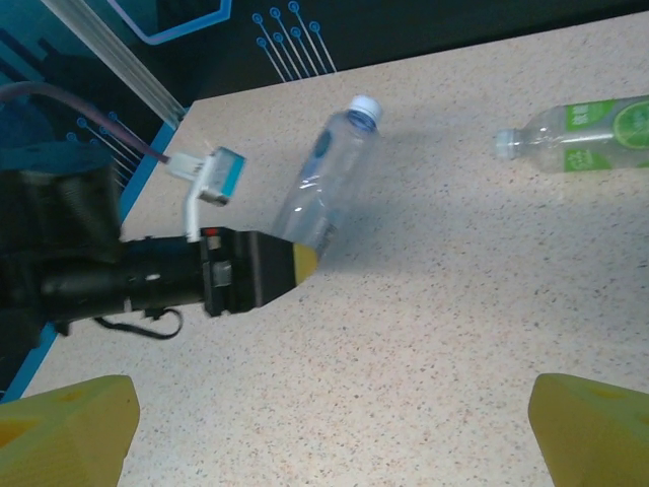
**What's the distance to the white ribbed cap at [363, 103] from the camera position (m)? Tell me briefly.**
Depth: 0.372 m.

**Which way, and how far, should the hand shift sideways to be centered on the bottle at [593, 136] (m)? Answer in a sentence.**
It comes to 0.245 m to the right.

**Where do I need to move, side to side and up and down, to be pointing at the white ribbed cap at [363, 103] (m)? Tell me briefly.**
0.032 m to the right and 0.029 m up, roughly.

**In the approach direction, what's the distance between the fingertips and the bottle at [593, 136] (m)? Tell me briefly.**
About 0.305 m, forward only.

